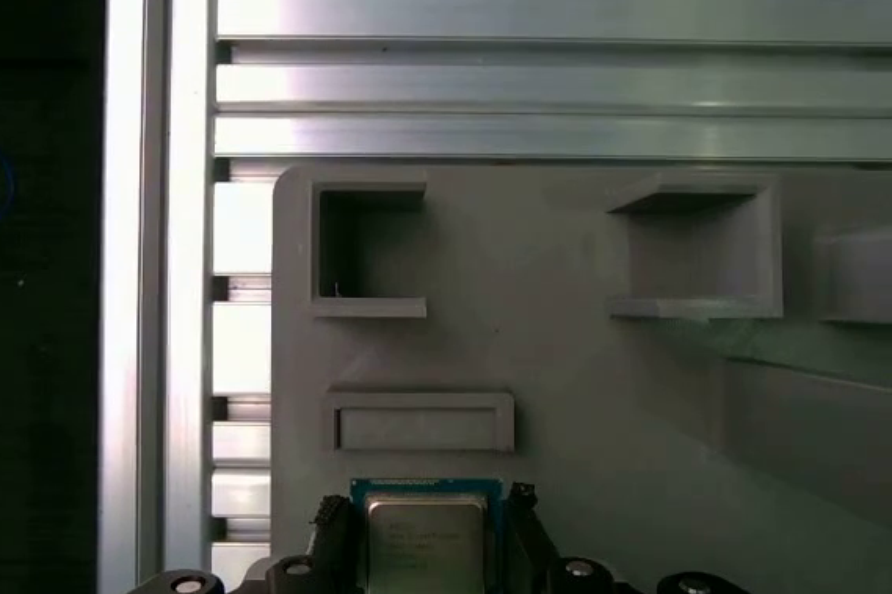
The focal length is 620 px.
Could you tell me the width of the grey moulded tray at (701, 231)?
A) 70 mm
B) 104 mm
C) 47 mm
C
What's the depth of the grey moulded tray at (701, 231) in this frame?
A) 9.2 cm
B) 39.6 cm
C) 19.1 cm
C
